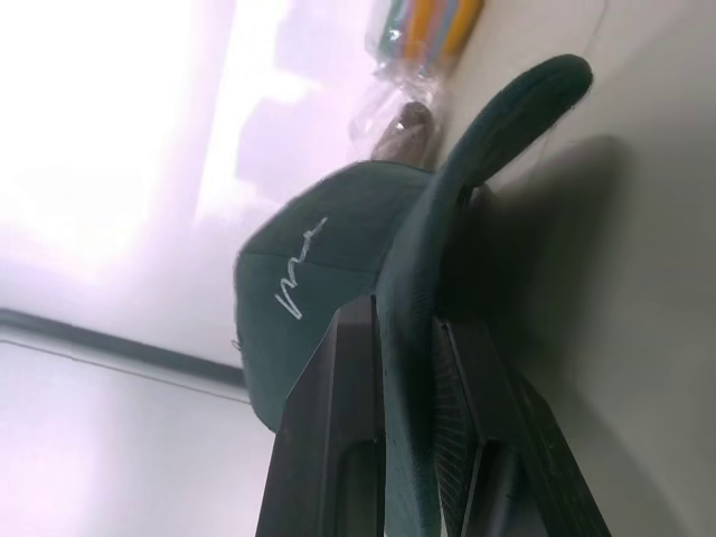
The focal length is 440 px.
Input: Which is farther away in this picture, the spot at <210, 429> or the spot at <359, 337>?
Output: the spot at <210, 429>
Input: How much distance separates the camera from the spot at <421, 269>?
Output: Roughly 0.09 m.
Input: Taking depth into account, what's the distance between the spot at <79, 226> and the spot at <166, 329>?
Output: 0.25 m
